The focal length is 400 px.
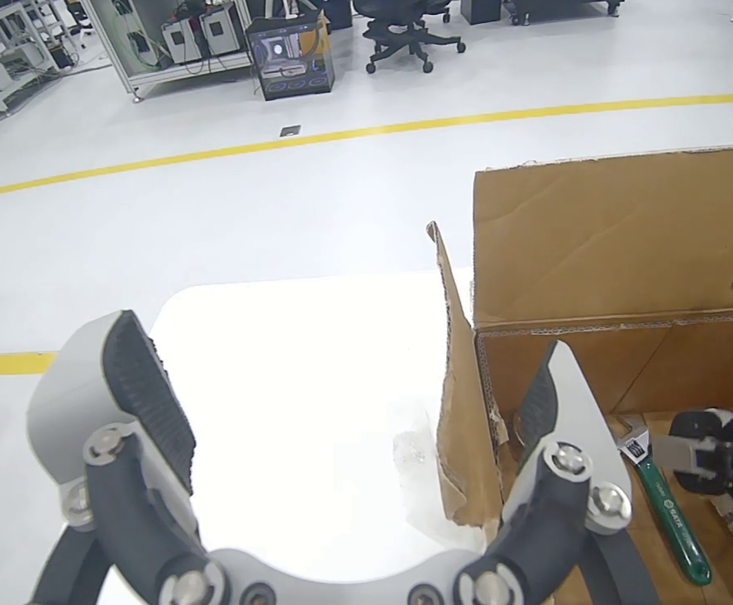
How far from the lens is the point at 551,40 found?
2.762 metres

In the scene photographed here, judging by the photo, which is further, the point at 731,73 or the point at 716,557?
the point at 731,73

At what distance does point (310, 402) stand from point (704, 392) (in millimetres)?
409

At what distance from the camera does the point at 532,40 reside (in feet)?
9.156

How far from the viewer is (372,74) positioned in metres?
2.699

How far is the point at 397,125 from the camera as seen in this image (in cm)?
220.7

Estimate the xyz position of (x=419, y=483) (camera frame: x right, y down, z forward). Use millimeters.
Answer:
(54, 185, 396)

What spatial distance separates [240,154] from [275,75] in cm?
72.9

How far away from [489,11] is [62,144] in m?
3.326

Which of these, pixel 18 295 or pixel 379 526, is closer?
pixel 379 526

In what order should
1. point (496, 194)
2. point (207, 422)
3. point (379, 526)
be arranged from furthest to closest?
point (207, 422), point (379, 526), point (496, 194)

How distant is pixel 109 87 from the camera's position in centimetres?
330.9

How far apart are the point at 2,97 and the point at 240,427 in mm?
4595

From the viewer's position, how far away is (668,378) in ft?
1.192

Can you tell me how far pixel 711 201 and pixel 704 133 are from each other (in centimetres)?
220.5

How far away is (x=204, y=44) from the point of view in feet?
9.045

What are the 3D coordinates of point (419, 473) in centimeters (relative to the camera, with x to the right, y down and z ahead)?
(5.5, 17.8, 40.3)

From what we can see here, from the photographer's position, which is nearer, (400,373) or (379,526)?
(379,526)

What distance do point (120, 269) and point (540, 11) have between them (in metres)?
3.396

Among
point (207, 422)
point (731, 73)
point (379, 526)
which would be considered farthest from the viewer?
point (731, 73)

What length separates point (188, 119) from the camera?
8.538 feet

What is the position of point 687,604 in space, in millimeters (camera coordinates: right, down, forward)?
(270, 252, 305)

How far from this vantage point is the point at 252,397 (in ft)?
1.590
